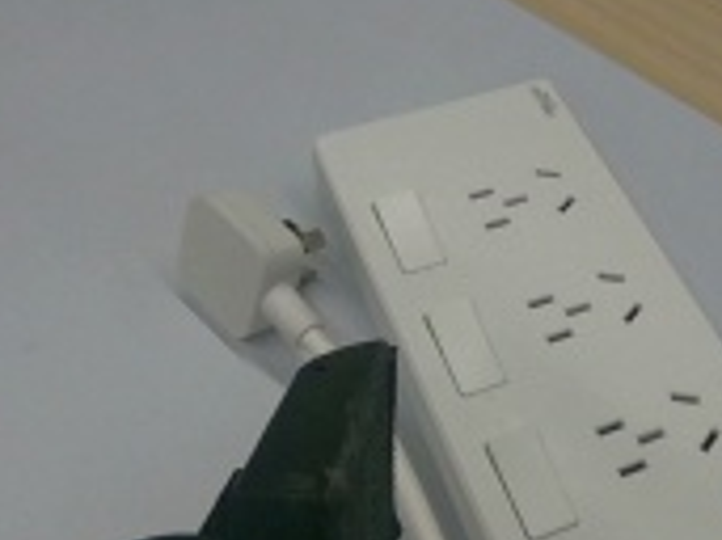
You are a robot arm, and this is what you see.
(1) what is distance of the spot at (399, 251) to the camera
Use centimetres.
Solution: 27.3 centimetres
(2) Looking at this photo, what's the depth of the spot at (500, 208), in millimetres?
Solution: 281 millimetres
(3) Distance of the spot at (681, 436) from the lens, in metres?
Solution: 0.230 metres
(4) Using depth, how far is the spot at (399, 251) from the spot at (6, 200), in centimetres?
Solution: 14.3 centimetres
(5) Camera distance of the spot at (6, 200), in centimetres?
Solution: 33.0 centimetres
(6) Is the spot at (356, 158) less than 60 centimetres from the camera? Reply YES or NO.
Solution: YES
